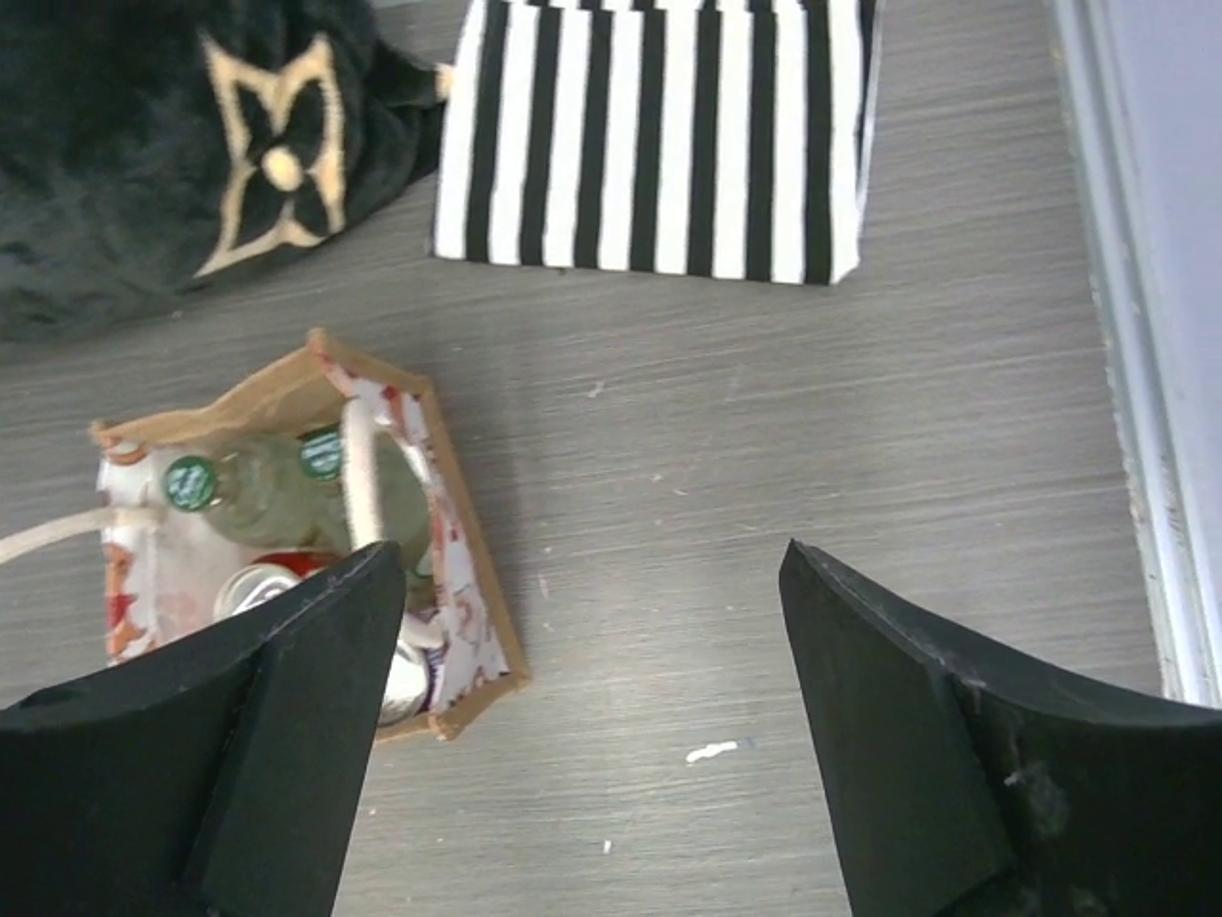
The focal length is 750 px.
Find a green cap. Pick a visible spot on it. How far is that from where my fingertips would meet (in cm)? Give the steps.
Where the fingertips would meet: pixel (589, 557), depth ≈ 14.9 cm
Green cap: pixel (188, 482), depth ≈ 35.2 cm
Forward = object depth - fingertip depth = 35.2 - 14.9 = 20.3 cm
Right of the fingertips ≈ -19.3 cm
Down from the fingertips ≈ -1.1 cm
Total distance = √(forward² + right² + down²) = √(20.3² + (-19.3)² + (-1.1)²) = 28.0 cm
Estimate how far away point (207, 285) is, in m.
0.475
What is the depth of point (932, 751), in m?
0.082
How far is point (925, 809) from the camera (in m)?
0.084
